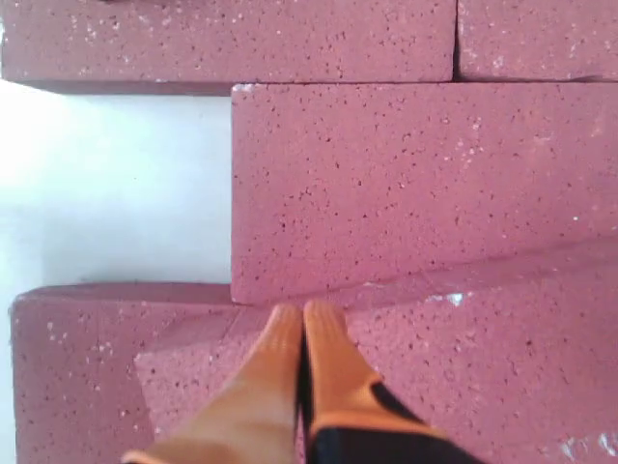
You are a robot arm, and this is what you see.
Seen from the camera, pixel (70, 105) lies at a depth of 305 mm.
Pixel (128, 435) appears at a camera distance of 270 mm.
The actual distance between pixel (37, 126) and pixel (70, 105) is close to 26 mm.
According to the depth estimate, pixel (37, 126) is 308 mm from the camera.
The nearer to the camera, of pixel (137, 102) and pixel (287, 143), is pixel (287, 143).
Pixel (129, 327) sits 263 mm from the camera.
